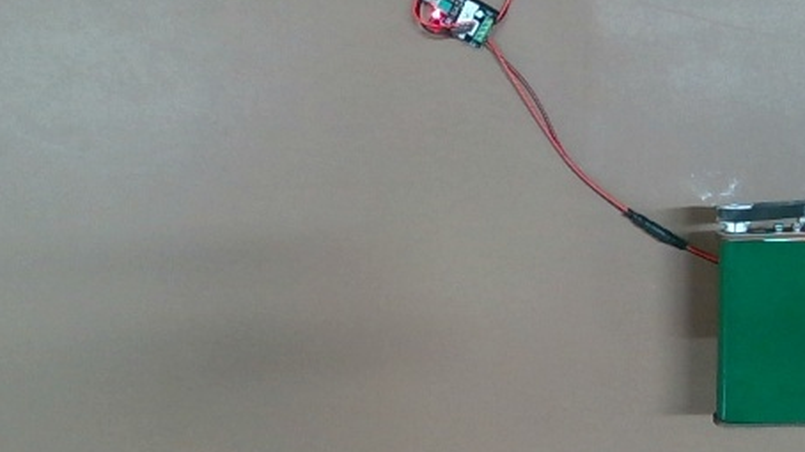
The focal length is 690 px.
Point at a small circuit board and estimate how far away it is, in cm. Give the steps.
Location: (468, 18)
Edge pixels: (436, 1), (490, 31)
Size in pixels = sqrt((490 - 436)^2 + (31 - 1)^2) = 62 px
True size ≈ 5.1 cm
Depth = focal length * true size / size in pixels = 690 * 5.1 / 62 = 56.8 cm
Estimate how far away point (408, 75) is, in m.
0.59
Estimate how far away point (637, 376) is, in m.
0.62
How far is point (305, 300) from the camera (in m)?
0.62
